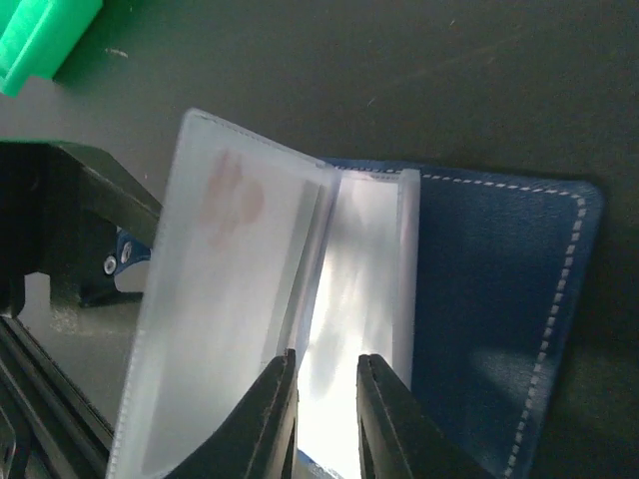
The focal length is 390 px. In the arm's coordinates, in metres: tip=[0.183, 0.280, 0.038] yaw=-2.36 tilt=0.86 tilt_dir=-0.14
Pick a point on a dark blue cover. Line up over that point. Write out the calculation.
Dark blue cover: pixel (506, 239)
Spot straight below the gripper: (386, 364)
Gap right in the picture: about 0.038 m
Gap up in the picture: about 0.034 m
Picture right, in the arm's axes = (cos(yaw), sin(yaw)) = (cos(-2.36), sin(-2.36)) = (-0.710, -0.704)
Picture up, in the arm's axes = (-sin(yaw), cos(yaw)) = (0.704, -0.710)
Move = gap right * picture right + gap up * picture up = 0.038 * (-0.710, -0.704) + 0.034 * (0.704, -0.710) = (-0.003, -0.051) m
Goal = tip + move = (0.183, 0.280) + (-0.003, -0.051) = (0.180, 0.229) m
Length of the move = sqrt((-0.003)^2 + (-0.051)^2) = 0.051 m
Lined up before the move (within 0.02 m)? 0.051 >= 0.02, so no
